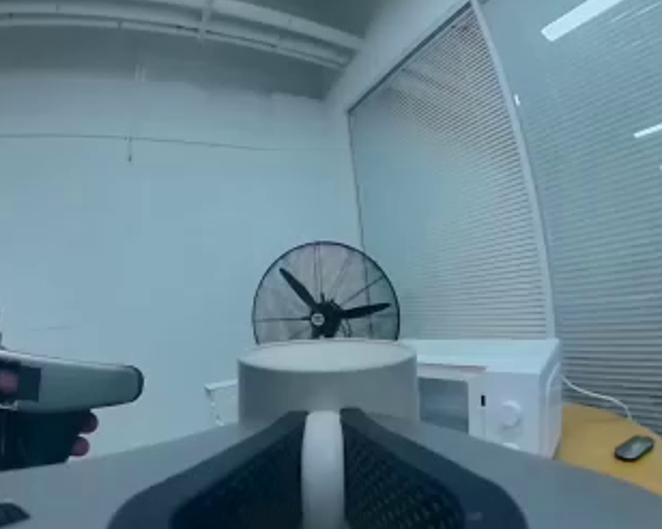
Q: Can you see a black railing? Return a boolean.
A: false
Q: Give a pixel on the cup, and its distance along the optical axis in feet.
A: (325, 375), 0.4ft
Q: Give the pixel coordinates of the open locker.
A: not in frame
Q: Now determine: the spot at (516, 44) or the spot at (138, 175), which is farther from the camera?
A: the spot at (138, 175)
